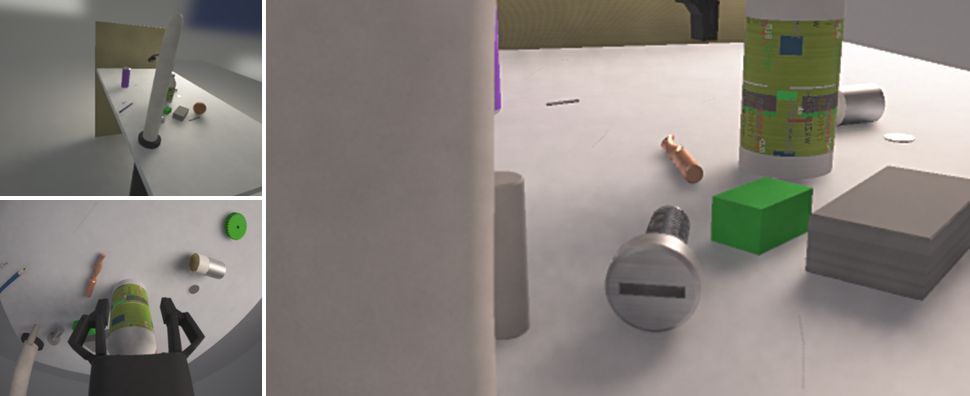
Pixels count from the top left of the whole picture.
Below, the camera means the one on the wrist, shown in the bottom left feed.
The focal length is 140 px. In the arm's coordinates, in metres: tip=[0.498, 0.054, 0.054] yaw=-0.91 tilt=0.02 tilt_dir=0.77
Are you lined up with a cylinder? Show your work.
Cylinder: at (32, 335)
Where the gripper would land: (132, 268)
Offset right in the picture ≈ -0.263 m
Offset up in the picture ≈ -0.163 m
Picture right, in the arm's axes = (cos(yaw), sin(yaw)) = (cos(-0.91), sin(-0.91)) = (0.614, -0.790)
Picture up, in the arm's axes = (-sin(yaw), cos(yaw)) = (0.790, 0.614)
Move = offset right × picture right + offset up × picture up = -0.263 × (0.614, -0.790) + (-0.163) × (0.790, 0.614) = (-0.290, 0.108) m
Goal = tip + move = (0.498, 0.054) + (-0.290, 0.108) = (0.208, 0.162) m
Length of the move = √((-0.290)² + 0.108²) = 0.309 m
Lined up (within 0.02 m)? 0.309 ≥ 0.02, so no
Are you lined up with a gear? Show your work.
Gear: at (235, 226)
Where the gripper would land: (132, 268)
Offset right in the picture ≈ 0.172 m
Offset up in the picture ≈ 0.096 m
Picture right, in the arm's axes = (cos(yaw), sin(yaw)) = (cos(-0.91), sin(-0.91)) = (0.614, -0.790)
Picture up, in the arm's axes = (-sin(yaw), cos(yaw)) = (0.790, 0.614)
Move = offset right × picture right + offset up × picture up = 0.172 × (0.614, -0.790) + 0.096 × (0.790, 0.614) = (0.181, -0.077) m
Goal = tip + move = (0.498, 0.054) + (0.181, -0.077) = (0.679, -0.023) m
Length of the move = √(0.181² + (-0.077)²) = 0.197 m
Lined up (within 0.02 m)? 0.197 ≥ 0.02, so no
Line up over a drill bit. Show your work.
Drill bit: at (94, 279)
Where the gripper would land: (132, 268)
Offset right in the picture ≈ -0.064 m
Offset up in the picture ≈ -0.014 m
Picture right, in the arm's axes = (cos(yaw), sin(yaw)) = (cos(-0.91), sin(-0.91)) = (0.614, -0.790)
Picture up, in the arm's axes = (-sin(yaw), cos(yaw)) = (0.790, 0.614)
Move = offset right × picture right + offset up × picture up = -0.064 × (0.614, -0.790) + (-0.014) × (0.790, 0.614) = (-0.050, 0.042) m
Goal = tip + move = (0.498, 0.054) + (-0.050, 0.042) = (0.448, 0.096) m
Length of the move = √((-0.050)² + 0.042²) = 0.065 m
Already lined up (within 0.02 m)? 0.065 ≥ 0.02, so no
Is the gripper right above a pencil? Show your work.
Pencil: at (10, 281)
Where the gripper would land: (132, 268)
Offset right in the picture ≈ -0.258 m
Offset up in the picture ≈ -0.005 m
Picture right, in the arm's axes = (cos(yaw), sin(yaw)) = (cos(-0.91), sin(-0.91)) = (0.614, -0.790)
Picture up, in the arm's axes = (-sin(yaw), cos(yaw)) = (0.790, 0.614)
Move = offset right × picture right + offset up × picture up = -0.258 × (0.614, -0.790) + (-0.005) × (0.790, 0.614) = (-0.162, 0.201) m
Goal = tip + move = (0.498, 0.054) + (-0.162, 0.201) = (0.336, 0.255) m
Length of the move = √((-0.162)² + 0.201²) = 0.258 m
Lined up (within 0.02 m)? 0.258 ≥ 0.02, so no
